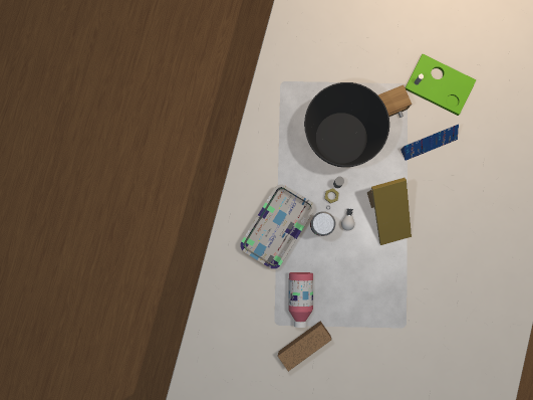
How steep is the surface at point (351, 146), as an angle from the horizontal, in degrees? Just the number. 0
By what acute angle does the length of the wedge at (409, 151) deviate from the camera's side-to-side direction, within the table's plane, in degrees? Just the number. 22
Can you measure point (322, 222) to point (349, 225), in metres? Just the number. 0.123
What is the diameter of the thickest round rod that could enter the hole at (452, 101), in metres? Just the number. 0.033
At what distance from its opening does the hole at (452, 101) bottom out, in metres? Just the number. 0.008
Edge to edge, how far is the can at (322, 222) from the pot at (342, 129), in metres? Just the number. 0.103
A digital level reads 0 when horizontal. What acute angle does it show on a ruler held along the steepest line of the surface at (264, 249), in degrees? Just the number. 1
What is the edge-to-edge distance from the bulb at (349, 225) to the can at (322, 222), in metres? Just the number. 0.022
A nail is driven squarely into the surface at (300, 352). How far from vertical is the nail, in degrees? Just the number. 0
